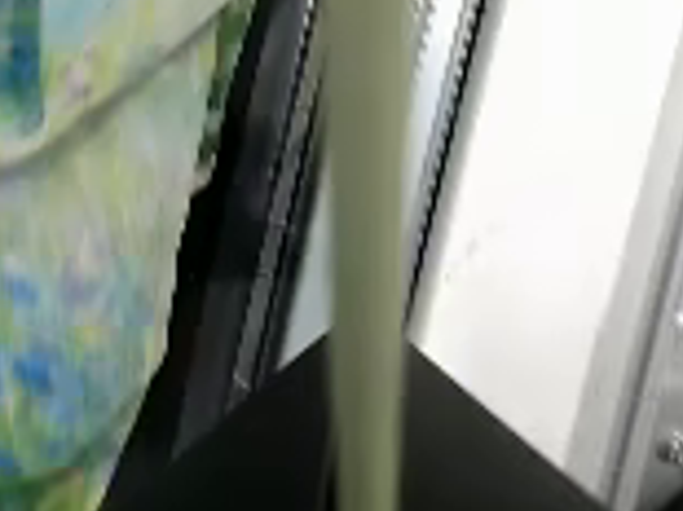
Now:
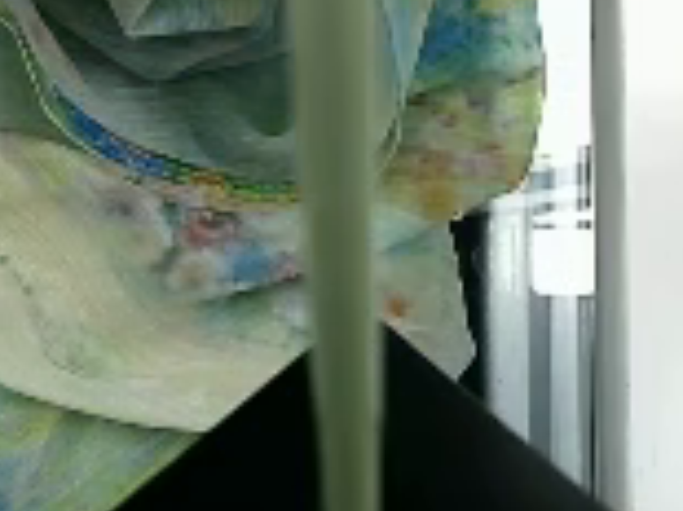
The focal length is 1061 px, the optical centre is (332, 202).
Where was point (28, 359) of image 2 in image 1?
out of view
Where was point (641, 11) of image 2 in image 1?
out of view
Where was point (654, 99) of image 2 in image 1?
out of view
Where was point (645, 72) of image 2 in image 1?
out of view
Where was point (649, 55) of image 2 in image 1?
out of view
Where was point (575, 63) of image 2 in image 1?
out of view
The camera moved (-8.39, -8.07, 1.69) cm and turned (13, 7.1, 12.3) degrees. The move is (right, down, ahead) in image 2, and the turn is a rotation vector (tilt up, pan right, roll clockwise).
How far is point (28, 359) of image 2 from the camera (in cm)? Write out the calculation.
Same point in image 1: out of view, so can't triangulate
Depth by eye ≈ 22.8 cm
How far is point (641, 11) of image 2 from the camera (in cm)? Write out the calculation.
Same point in image 1: out of view, so can't triangulate
Depth by eye ≈ 33.8 cm
